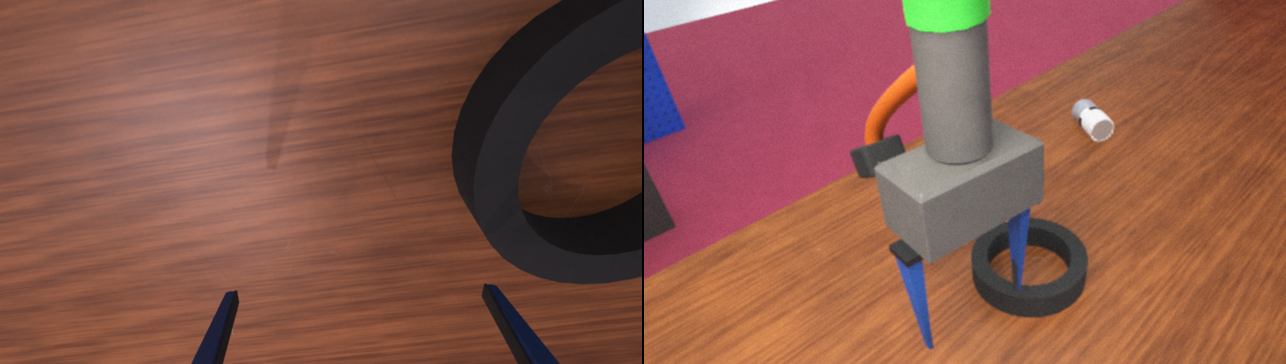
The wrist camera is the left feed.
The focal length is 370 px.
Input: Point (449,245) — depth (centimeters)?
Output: Around 16.5 cm
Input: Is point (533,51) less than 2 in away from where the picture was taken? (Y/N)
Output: N
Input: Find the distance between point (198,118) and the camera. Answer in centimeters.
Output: Around 13.7 cm
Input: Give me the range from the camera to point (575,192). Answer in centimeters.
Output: Around 15.1 cm
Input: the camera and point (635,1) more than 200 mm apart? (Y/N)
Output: N
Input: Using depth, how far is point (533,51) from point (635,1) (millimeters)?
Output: Around 25 mm
